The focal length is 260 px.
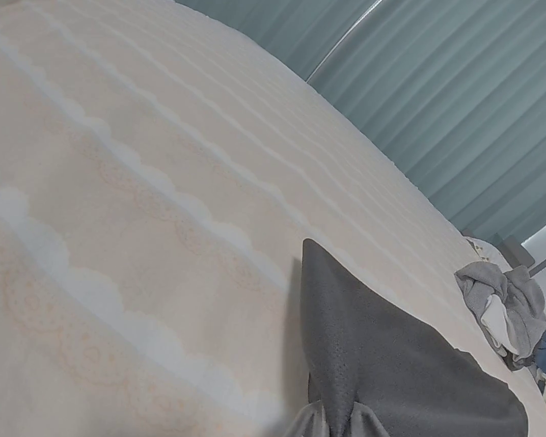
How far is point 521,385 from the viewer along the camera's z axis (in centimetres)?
28.7

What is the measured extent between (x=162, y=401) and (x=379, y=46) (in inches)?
65.78

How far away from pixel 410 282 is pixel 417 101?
1405 mm

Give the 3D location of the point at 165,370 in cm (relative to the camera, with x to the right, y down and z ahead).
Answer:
(-4.2, 5.2, 8.6)

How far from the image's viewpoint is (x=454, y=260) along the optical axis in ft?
1.80

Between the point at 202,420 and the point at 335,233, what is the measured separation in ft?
0.65

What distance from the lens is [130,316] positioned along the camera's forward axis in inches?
3.69

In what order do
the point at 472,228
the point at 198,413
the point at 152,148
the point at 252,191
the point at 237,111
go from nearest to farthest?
the point at 198,413
the point at 152,148
the point at 252,191
the point at 237,111
the point at 472,228

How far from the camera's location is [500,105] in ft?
3.62

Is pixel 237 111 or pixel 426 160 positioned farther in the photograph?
pixel 426 160

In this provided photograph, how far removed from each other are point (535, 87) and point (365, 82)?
977 mm

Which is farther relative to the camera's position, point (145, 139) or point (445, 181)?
point (445, 181)

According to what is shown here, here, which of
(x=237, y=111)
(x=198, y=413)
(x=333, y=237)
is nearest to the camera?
(x=198, y=413)

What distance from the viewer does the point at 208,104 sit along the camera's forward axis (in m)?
0.29

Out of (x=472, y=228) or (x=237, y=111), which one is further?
(x=472, y=228)

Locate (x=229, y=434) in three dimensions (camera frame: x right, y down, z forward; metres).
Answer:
(-0.020, 0.076, 0.077)

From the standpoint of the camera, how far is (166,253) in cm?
12.5

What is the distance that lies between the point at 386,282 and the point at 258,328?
6.46 inches

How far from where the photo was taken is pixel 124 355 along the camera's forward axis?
82mm

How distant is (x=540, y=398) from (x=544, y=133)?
1.52m

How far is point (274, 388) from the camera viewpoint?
0.10 m

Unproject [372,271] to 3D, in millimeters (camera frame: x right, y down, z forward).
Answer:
(93, 49, 234)

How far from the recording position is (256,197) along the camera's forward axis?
0.21 meters
